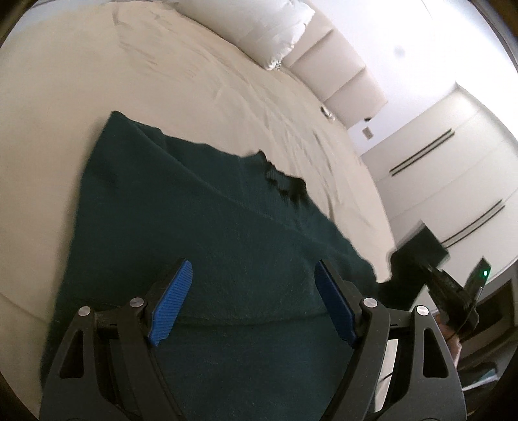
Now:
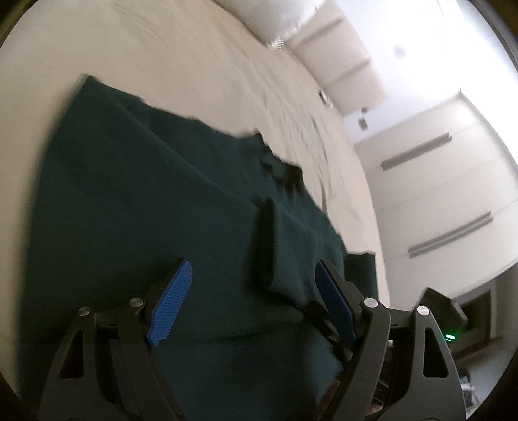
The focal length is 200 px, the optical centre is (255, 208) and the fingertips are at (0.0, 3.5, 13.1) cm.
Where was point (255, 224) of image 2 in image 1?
[260, 228]
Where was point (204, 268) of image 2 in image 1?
[210, 267]
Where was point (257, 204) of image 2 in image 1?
[262, 212]
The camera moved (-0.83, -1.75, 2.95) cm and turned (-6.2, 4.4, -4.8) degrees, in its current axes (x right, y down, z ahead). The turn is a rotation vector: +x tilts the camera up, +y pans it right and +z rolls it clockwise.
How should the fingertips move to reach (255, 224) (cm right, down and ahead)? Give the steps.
In image 1: (260, 228)
Lens distortion: small
With the camera's turn undone = (260, 228) rotated by (6.2, -4.4, 4.8) degrees = (244, 206)
Disparity in y = 206 - 224 = -18 px
Pixels from centre = 206 - 208 = -2 px
Depth = (focal length * move down - pixels from centre * move ahead) / disparity = (200 * (-1.75) - (-2) * 2.95) / (-18) = (-350 - (-5.9)) / (-18) = -344.1 / (-18) = 19.1 cm
Right of the camera = (x - centre x) * depth / focal length = (255 - 255) * 19.1 / 200 = 0.0 cm
Down from the camera = (y - centre y) * depth / focal length = (224 - 208) * 19.1 / 200 = 1.5 cm
From the fingertips = (right, down, depth) - fingertips = (0.0, 1.5, 19.1) - (0.0, 3.5, 13.1) = (0.0, -2.0, 6.0) cm
Between the fingers? no
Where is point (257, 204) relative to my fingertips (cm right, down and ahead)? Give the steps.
In image 1: (262, 212)
Lens distortion: small
With the camera's turn undone = (262, 212) rotated by (6.2, -4.4, 4.8) degrees = (247, 190)
Disparity in y = 190 - 204 = -14 px
Pixels from centre = 190 - 208 = -18 px
Depth = (focal length * move down - pixels from centre * move ahead) / disparity = (200 * (-1.75) - (-18) * 2.95) / (-14) = (-350 - (-53.1)) / (-14) = -296.9 / (-14) = 21.2 cm
Right of the camera = (x - centre x) * depth / focal length = (257 - 255) * 21.2 / 200 = 0.2 cm
Down from the camera = (y - centre y) * depth / focal length = (204 - 208) * 21.2 / 200 = -0.4 cm
From the fingertips = (right, down, depth) - fingertips = (0.2, -0.4, 21.2) - (0.0, 3.5, 13.1) = (0.2, -3.9, 8.1) cm
Between the fingers? no
